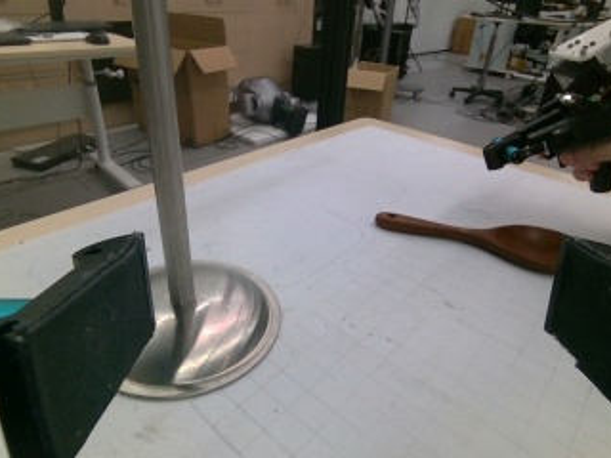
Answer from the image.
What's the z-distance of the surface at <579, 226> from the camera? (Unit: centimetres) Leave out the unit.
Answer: 49.8
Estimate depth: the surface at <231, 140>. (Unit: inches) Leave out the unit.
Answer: 96.0
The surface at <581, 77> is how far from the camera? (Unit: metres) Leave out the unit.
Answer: 0.384
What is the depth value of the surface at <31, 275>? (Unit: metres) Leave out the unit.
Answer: 0.362
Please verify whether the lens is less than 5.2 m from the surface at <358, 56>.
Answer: yep
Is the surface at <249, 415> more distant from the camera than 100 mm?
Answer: yep
